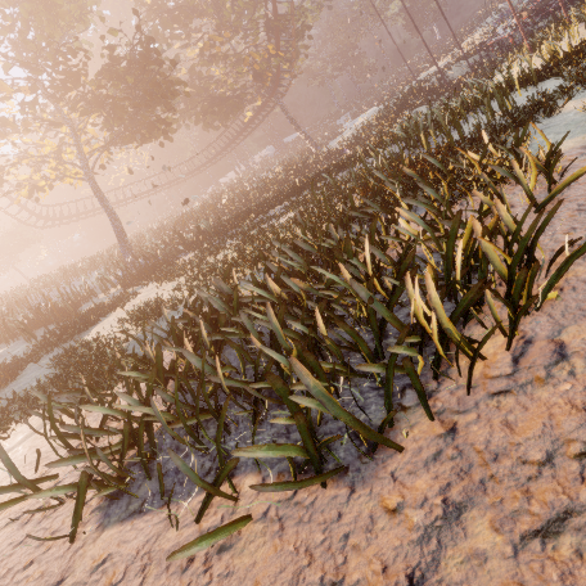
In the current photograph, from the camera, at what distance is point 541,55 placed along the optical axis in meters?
16.3

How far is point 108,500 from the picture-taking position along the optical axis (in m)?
3.93

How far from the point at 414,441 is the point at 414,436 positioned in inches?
1.6

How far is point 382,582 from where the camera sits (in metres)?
1.88

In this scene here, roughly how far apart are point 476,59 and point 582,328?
38.4m

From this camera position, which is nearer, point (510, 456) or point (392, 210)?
point (510, 456)

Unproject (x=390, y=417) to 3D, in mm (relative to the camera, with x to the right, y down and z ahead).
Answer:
(593, 742, 2435)

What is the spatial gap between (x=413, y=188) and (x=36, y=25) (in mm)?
20883

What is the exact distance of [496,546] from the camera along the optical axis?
172cm

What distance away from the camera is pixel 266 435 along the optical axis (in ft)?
11.4

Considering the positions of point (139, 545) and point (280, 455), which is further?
point (139, 545)

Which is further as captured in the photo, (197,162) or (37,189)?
(197,162)

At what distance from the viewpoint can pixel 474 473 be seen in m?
2.08

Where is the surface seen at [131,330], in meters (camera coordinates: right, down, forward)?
(-3.92, 0.93, 10.60)

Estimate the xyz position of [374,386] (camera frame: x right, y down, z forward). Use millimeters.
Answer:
(665, 740, 3242)

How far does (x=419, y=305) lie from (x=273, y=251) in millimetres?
3868

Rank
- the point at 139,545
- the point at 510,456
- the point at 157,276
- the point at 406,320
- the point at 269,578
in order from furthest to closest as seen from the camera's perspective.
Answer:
the point at 157,276
the point at 406,320
the point at 139,545
the point at 269,578
the point at 510,456

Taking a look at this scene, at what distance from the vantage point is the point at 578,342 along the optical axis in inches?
95.6

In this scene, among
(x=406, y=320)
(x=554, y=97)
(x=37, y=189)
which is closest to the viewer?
(x=406, y=320)

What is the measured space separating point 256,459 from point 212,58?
114 ft

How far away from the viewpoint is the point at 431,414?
2.52 metres

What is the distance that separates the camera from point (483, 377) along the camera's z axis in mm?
2639

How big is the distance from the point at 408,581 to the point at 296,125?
1623 inches
